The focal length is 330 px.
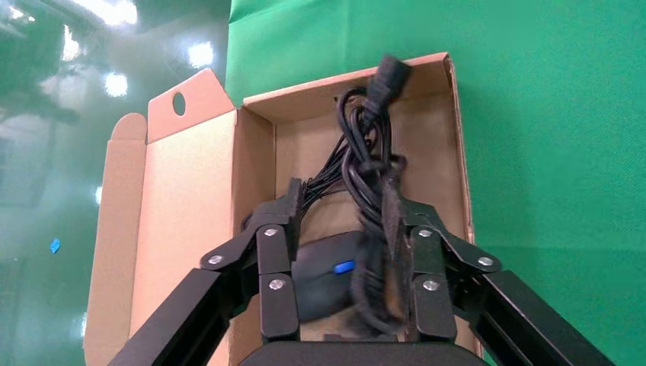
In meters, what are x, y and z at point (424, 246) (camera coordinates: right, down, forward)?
(0.035, 0.021, 0.114)

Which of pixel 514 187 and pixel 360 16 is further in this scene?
pixel 360 16

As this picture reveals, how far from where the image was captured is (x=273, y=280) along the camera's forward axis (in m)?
0.098

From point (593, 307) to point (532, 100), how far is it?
14.2cm

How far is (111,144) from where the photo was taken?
1.333 ft

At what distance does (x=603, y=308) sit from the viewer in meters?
0.202

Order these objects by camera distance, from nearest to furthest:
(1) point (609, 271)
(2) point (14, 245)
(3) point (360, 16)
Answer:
(1) point (609, 271), (3) point (360, 16), (2) point (14, 245)

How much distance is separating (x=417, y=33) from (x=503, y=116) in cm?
10.2

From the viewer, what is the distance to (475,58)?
0.844ft

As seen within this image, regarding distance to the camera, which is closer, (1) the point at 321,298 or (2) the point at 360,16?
(1) the point at 321,298

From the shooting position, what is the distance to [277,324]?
85mm

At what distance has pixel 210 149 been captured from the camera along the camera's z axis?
33.7cm

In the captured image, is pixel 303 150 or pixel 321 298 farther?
pixel 303 150

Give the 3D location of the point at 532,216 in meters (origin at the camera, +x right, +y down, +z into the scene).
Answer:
(0.142, 0.020, 0.225)

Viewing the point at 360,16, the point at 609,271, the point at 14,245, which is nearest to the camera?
the point at 609,271

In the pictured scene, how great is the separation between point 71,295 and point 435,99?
1.693 ft

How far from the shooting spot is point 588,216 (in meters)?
0.212

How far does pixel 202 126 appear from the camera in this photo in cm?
34.8

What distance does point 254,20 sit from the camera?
0.366 m

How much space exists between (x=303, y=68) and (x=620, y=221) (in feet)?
0.902

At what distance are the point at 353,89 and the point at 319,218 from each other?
11.1cm

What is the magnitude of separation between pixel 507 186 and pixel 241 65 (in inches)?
11.32

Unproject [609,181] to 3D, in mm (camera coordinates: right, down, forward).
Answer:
(183, -4, 210)
